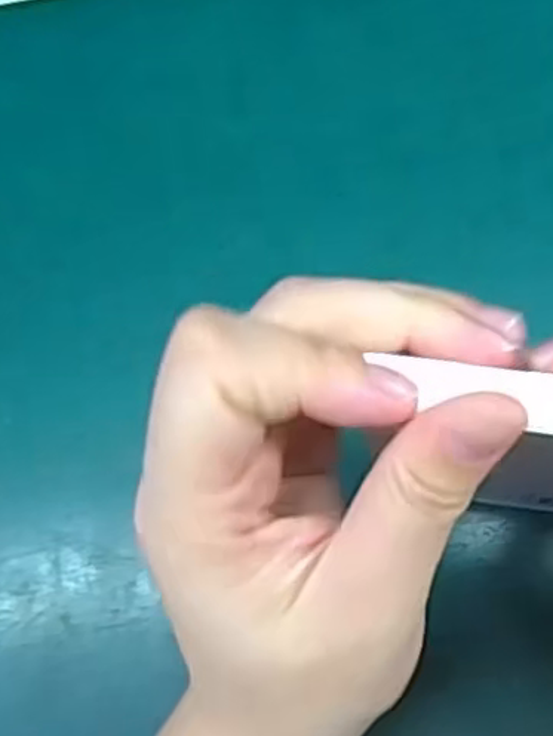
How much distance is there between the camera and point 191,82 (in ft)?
1.17

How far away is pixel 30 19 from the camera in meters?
0.37

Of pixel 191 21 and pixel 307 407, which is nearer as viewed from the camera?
pixel 307 407

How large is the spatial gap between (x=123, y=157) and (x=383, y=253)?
0.10 m

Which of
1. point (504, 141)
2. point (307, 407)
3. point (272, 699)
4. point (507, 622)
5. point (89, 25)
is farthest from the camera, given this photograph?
point (89, 25)

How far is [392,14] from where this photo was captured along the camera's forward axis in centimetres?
35.0

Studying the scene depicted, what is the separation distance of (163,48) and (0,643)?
0.22 meters

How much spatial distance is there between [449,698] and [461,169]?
0.612ft

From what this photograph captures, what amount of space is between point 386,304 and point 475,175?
15.9 centimetres

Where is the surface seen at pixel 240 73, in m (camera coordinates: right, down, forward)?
(-0.011, -0.107, 0.353)

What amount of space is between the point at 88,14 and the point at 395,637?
279 millimetres

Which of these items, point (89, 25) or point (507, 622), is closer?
point (507, 622)

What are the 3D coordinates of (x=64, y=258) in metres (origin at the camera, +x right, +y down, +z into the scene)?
(-0.076, -0.039, 0.356)

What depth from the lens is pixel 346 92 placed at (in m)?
0.35

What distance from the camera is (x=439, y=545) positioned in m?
0.18

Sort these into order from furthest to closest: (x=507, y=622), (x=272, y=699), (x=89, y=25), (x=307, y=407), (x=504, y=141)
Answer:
(x=89, y=25)
(x=504, y=141)
(x=507, y=622)
(x=272, y=699)
(x=307, y=407)

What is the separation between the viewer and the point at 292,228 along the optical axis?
33.5cm

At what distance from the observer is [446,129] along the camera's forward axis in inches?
13.21

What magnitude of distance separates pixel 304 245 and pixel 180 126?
66 millimetres

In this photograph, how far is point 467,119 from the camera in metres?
0.34

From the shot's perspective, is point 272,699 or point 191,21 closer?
point 272,699

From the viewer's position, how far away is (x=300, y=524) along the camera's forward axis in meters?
0.19

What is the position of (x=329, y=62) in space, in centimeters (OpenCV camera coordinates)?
(2.2, -11.1, 34.9)
